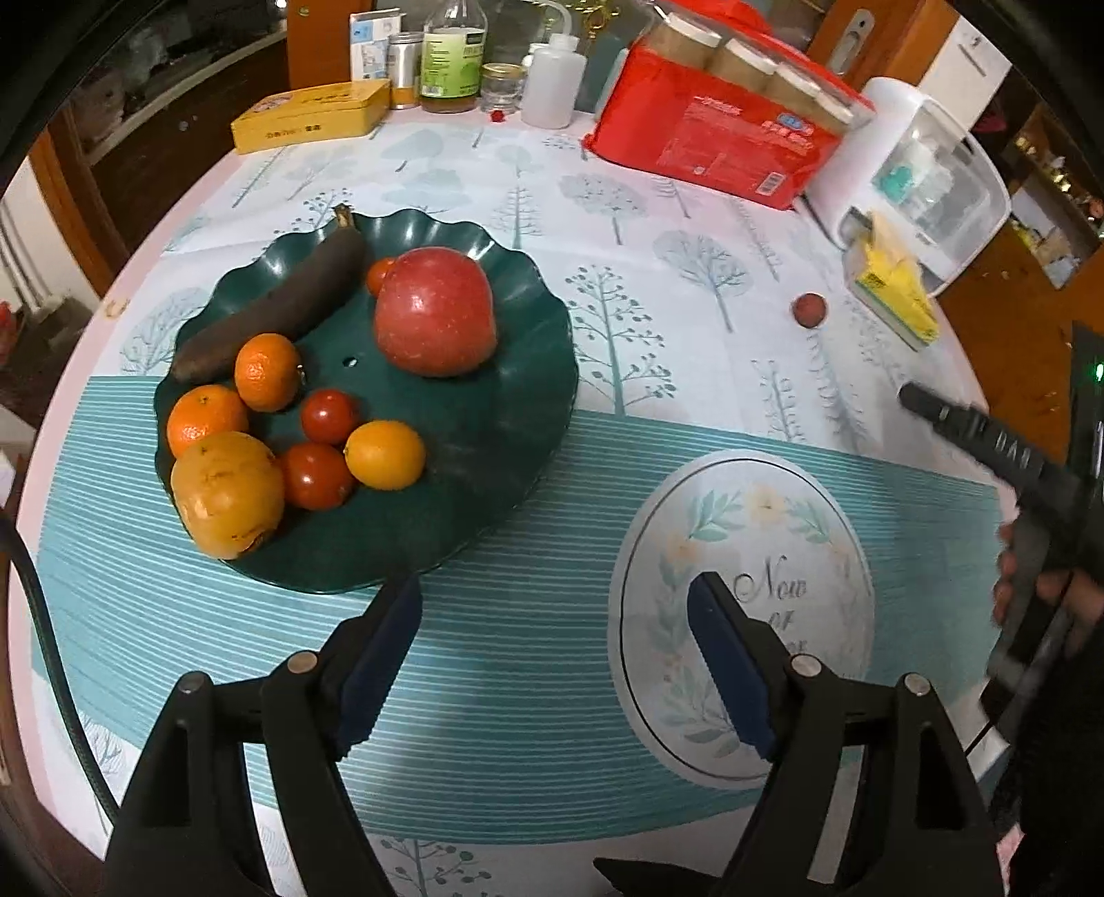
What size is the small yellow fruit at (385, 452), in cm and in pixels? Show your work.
True size ≈ 3.0 cm
Opposite edges: (385, 420), (385, 490)
Apparent size = 490 - 420 = 70 px
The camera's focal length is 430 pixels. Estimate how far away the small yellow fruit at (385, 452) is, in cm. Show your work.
Depth = focal length * true size / apparent size = 430 * 3.0 / 70 = 18.4 cm
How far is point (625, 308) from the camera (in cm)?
27.3
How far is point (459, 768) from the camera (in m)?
0.15
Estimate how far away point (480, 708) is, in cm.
16.6
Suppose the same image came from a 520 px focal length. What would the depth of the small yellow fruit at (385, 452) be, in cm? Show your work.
Depth = focal length * true size / apparent size = 520 * 3.0 / 70 = 22.3 cm
